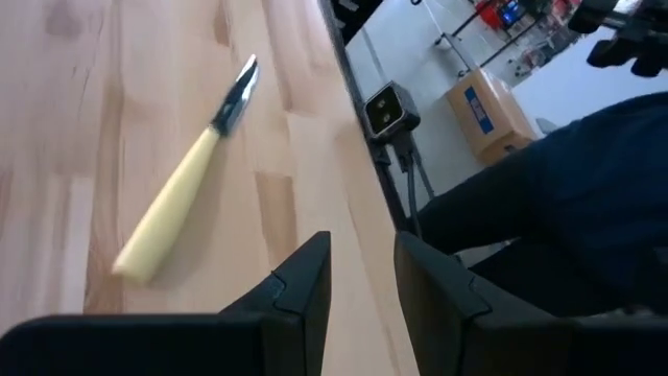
Depth check: which is nearer the camera, the cardboard box at (495, 124) or the cream handle at (153, 236)? cream handle
For the cream handle at (153, 236), is its width over 3.6 centimetres? Return a boolean. False
How far from the cream handle at (153, 236) is the cardboard box at (495, 124) (centimeters)? Digits only. 269
